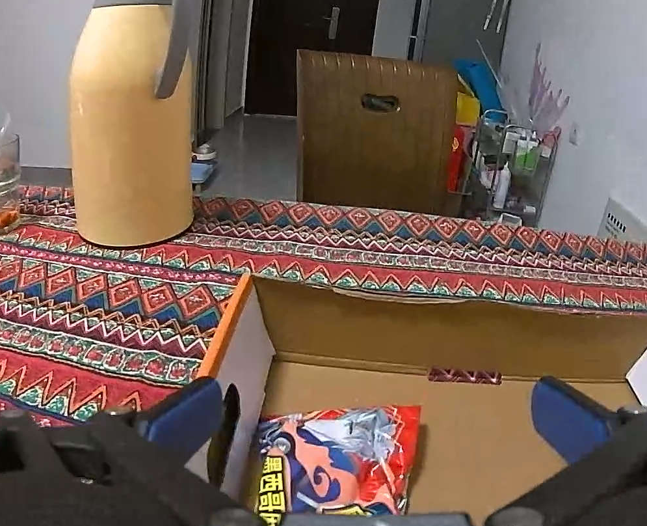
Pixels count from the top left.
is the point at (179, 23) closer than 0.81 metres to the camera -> Yes
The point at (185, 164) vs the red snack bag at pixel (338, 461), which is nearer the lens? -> red snack bag at pixel (338, 461)
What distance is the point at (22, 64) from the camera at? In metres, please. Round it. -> 2.4
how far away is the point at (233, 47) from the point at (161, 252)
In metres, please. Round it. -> 4.2
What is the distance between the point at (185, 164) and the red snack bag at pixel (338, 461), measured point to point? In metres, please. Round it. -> 0.4
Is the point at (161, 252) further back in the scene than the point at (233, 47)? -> No
